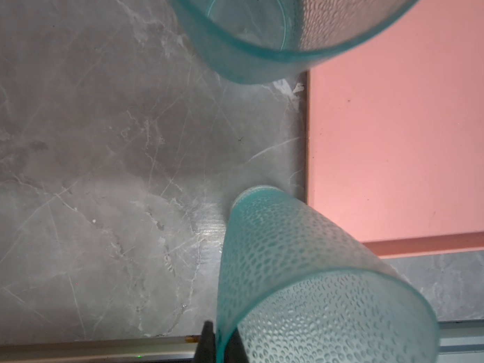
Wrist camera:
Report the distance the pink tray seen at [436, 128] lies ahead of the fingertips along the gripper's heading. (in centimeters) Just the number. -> 11.1
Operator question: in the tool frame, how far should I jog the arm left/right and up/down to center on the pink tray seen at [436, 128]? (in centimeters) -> 15.5 right / 5.6 up
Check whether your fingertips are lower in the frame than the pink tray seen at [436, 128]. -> yes
